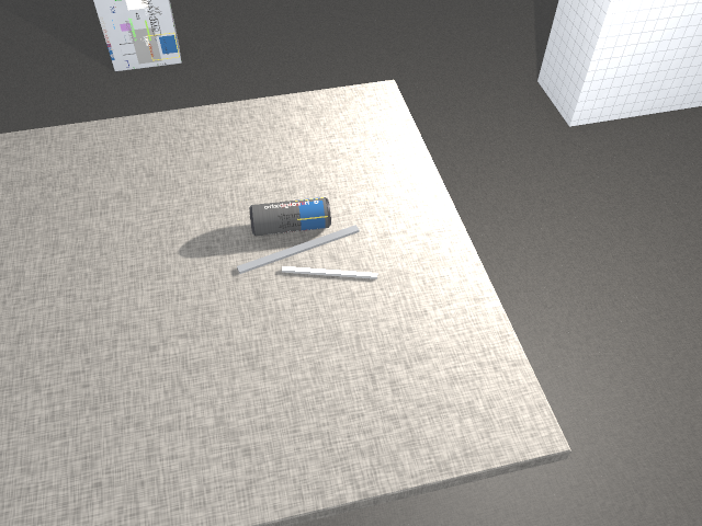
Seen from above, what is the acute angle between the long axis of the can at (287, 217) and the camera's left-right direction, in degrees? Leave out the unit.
9
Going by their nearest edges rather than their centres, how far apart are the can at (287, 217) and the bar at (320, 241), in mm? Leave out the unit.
10
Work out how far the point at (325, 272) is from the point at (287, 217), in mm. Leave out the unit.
113
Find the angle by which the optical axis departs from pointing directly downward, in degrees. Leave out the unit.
40
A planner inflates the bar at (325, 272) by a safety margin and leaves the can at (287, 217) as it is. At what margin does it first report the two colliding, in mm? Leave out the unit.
66
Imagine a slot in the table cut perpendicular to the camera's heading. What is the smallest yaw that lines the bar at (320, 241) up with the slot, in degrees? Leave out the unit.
26
